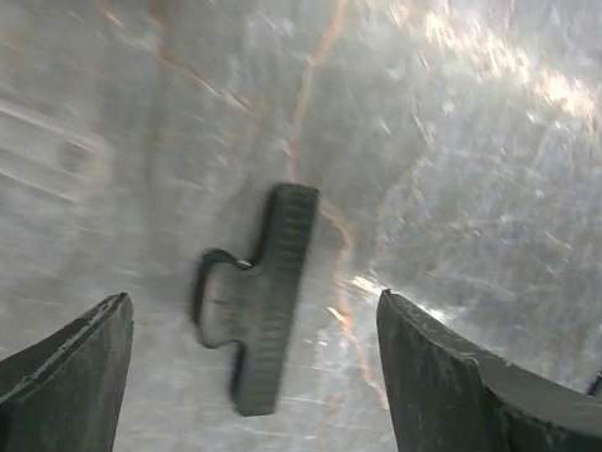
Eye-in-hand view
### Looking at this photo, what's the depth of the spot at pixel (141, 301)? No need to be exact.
226 millimetres

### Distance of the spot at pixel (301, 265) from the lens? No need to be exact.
227 millimetres

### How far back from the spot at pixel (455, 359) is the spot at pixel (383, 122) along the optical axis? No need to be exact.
127 millimetres

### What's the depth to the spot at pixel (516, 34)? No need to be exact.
226 millimetres

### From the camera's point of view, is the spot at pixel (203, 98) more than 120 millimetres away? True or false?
True

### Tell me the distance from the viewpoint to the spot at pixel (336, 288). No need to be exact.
235 millimetres

